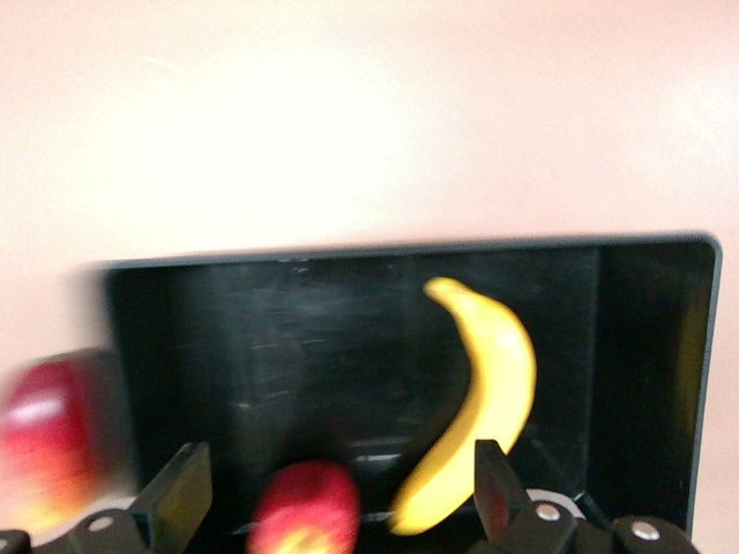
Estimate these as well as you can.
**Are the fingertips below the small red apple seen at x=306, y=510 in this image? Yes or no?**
No.

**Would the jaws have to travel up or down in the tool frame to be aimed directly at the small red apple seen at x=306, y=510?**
Down.

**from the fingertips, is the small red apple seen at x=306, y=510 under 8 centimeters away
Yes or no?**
No.

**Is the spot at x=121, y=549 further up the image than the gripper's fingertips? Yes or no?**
No.

